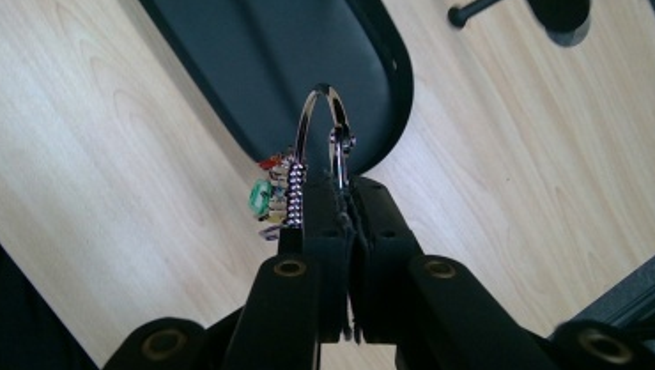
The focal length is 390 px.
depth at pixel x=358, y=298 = 0.084 m
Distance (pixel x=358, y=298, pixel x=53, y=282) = 0.310 m
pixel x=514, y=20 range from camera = 0.363 m
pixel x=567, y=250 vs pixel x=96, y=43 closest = Pixel x=96, y=43
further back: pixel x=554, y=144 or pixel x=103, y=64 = Pixel x=554, y=144
